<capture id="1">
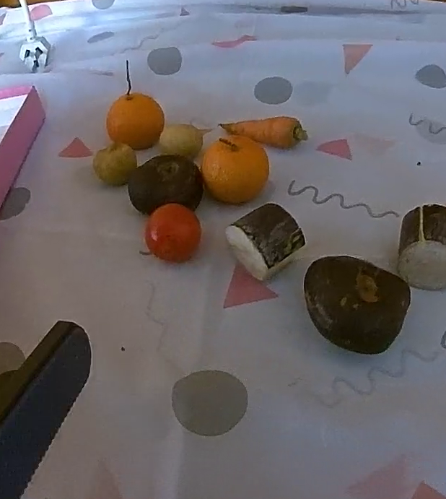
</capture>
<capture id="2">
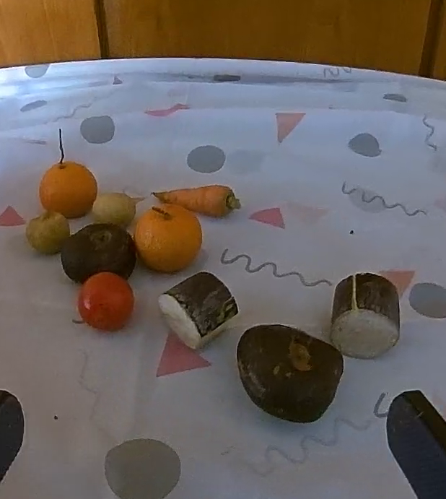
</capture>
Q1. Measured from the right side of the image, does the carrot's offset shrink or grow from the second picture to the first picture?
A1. Shrink.

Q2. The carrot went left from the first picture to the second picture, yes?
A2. Yes.

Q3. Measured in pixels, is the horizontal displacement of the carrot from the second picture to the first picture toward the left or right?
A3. Right.

